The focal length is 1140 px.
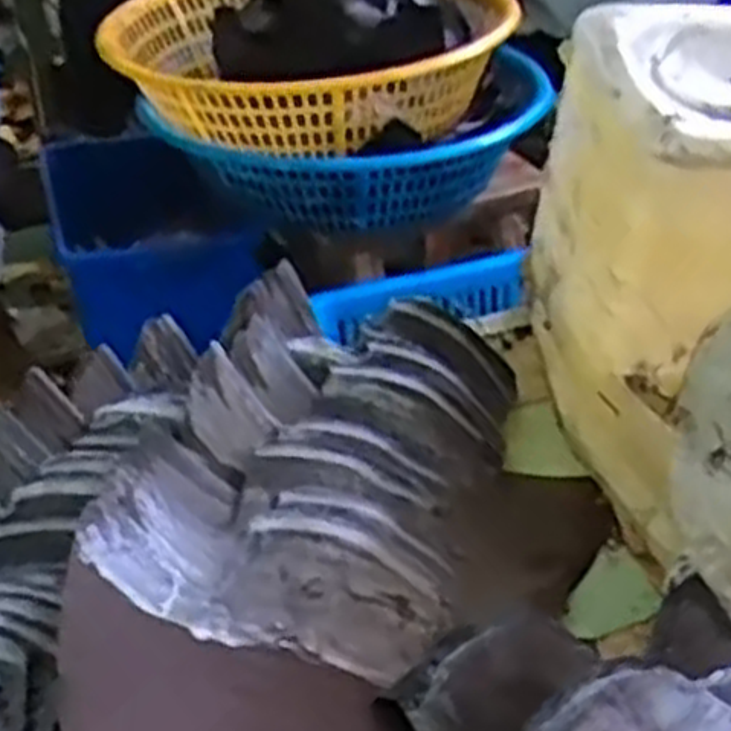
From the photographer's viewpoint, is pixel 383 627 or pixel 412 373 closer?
pixel 383 627

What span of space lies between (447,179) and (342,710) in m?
1.037

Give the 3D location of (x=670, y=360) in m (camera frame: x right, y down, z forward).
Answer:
(0.138, -0.002, 0.505)

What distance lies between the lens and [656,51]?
51.3 cm

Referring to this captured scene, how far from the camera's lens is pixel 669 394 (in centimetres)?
50.2

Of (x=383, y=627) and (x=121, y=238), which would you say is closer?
(x=383, y=627)

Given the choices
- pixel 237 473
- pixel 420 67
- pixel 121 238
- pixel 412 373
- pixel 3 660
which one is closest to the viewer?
pixel 3 660

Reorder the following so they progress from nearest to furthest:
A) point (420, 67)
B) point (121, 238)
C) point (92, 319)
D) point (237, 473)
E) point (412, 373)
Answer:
point (237, 473) < point (412, 373) < point (420, 67) < point (92, 319) < point (121, 238)

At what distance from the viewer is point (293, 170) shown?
1327 mm

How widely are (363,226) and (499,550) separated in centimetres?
92.5

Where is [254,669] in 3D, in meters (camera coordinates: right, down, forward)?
(-0.041, 0.112, 0.417)

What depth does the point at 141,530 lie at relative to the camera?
453mm

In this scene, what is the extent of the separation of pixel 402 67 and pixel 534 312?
0.777 meters

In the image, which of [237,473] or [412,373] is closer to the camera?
[237,473]

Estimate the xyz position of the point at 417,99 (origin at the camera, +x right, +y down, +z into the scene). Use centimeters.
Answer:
(6.1, -30.6, 132.5)

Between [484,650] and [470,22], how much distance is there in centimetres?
121.9

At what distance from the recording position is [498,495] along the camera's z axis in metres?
0.546

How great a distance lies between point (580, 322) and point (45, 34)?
1509 mm

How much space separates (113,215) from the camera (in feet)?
6.166

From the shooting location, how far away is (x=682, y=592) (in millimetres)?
460

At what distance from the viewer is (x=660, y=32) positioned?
20.63 inches

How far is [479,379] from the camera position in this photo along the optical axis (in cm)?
59.6

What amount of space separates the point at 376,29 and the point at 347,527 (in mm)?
969
